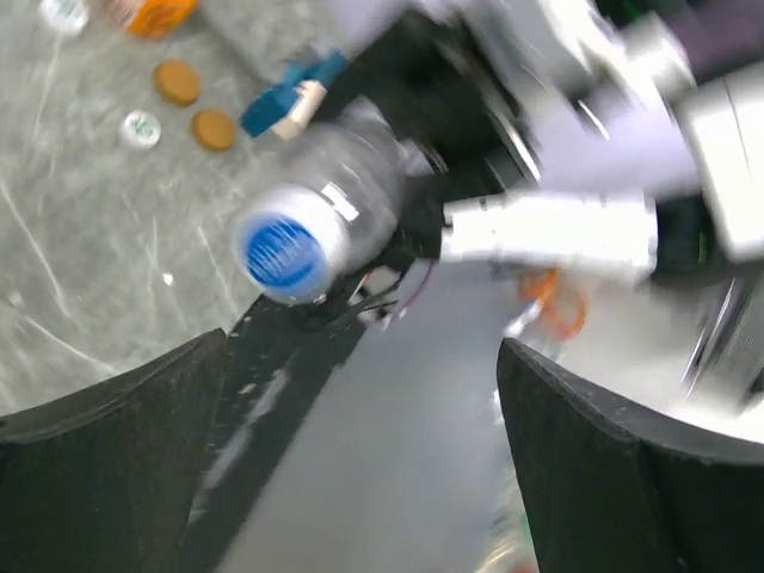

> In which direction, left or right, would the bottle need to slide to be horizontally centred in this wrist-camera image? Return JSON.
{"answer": "right"}
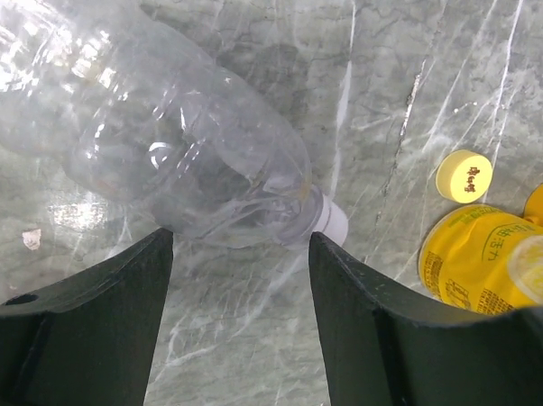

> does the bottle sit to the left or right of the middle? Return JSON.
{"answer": "left"}
